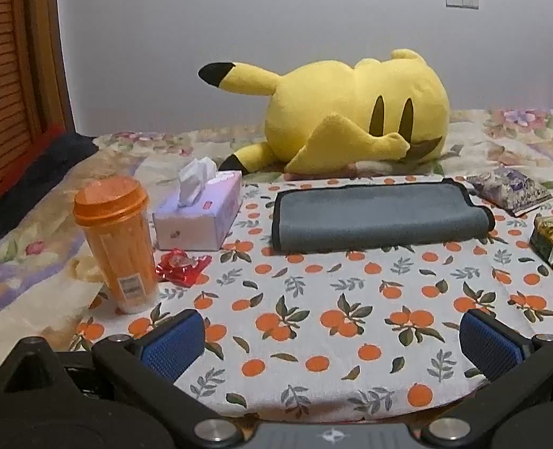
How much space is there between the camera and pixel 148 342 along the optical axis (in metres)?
0.11

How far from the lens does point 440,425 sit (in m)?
0.06

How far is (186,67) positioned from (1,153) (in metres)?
1.19

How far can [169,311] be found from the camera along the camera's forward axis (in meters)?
0.42

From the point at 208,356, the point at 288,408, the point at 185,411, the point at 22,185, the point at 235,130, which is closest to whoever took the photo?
the point at 185,411

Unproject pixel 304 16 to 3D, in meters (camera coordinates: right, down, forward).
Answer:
(0.103, -0.943, 1.630)

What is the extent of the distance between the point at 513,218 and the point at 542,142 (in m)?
0.56

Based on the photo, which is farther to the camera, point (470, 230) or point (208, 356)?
point (470, 230)

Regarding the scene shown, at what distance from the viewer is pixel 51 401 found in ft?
0.21

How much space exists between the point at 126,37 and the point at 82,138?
1.02 m

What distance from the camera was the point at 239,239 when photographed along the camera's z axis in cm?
55.4

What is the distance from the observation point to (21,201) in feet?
2.25

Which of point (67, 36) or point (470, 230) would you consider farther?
point (67, 36)

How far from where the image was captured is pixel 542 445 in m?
0.05

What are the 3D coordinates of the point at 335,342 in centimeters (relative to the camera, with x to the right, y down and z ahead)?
(5.4, 11.1, 35.9)

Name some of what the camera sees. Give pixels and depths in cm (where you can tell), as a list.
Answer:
- orange cup (118, 243): 37.8 cm
- red wrapper (179, 265): 47.8 cm
- tissue box (200, 214): 51.0 cm
- orange-print cloth (331, 310): 40.1 cm
- yellow plush toy (352, 113)
- grey towel (374, 217): 53.5 cm

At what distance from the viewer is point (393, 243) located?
49.9cm

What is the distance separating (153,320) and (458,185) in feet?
1.68
